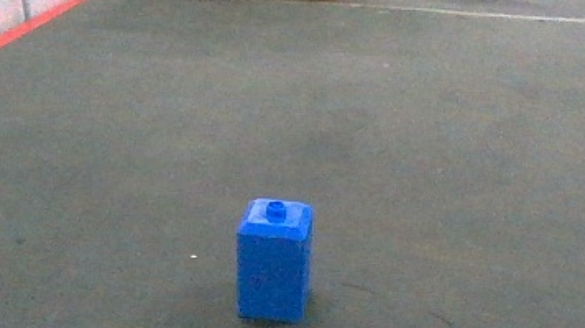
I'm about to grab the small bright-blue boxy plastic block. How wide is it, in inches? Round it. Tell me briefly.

The small bright-blue boxy plastic block is approximately 2 inches in width.

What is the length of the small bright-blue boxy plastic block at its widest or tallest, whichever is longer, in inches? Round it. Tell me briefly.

Along its longest axis, the small bright-blue boxy plastic block measures 3 inches.

